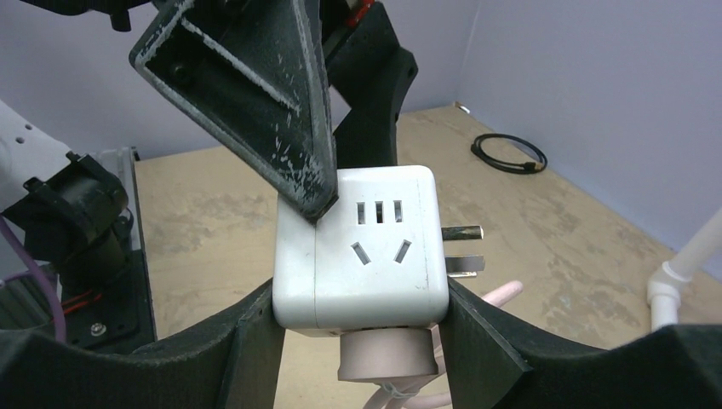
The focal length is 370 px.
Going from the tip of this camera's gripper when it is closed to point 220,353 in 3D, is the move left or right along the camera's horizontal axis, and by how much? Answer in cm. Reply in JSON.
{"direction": "left", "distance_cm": 2.9}

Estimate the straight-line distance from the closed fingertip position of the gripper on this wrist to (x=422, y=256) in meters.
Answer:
0.036

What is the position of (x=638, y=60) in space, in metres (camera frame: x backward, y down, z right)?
(-0.579, -0.236, 0.430)

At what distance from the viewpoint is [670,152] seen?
1.879 feet

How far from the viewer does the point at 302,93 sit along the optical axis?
129 mm

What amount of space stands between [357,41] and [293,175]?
4.19 inches

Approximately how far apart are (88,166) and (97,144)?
1.042 feet

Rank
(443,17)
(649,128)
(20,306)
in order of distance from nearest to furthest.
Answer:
1. (20,306)
2. (649,128)
3. (443,17)

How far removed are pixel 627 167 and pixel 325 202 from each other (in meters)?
0.694

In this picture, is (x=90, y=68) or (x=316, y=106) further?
(x=90, y=68)

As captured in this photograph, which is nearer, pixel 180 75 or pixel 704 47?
pixel 180 75

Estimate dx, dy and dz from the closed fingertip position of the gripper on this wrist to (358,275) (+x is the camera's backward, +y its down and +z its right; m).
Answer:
(0.030, -0.005, -0.001)

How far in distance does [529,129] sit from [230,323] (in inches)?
32.16

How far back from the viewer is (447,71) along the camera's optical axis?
887 millimetres

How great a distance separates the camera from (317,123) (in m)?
0.127

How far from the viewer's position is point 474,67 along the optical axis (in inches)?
34.60

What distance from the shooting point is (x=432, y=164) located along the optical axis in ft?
2.285

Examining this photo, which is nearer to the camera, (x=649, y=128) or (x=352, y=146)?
(x=352, y=146)

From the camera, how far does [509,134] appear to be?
83.6 centimetres

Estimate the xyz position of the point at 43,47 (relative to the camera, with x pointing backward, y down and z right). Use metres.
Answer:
(-0.505, -0.224, -0.448)

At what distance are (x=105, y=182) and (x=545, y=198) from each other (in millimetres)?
640

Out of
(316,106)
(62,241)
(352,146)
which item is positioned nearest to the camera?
(316,106)

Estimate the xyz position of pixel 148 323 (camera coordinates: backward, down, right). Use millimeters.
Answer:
(-399, 124, -239)

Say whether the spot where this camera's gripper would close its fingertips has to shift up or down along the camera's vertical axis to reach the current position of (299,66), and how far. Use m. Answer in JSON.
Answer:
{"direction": "up", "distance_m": 0.076}

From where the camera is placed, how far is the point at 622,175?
2.113ft

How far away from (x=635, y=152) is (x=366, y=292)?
0.686 m

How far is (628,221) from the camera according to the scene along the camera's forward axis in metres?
0.614
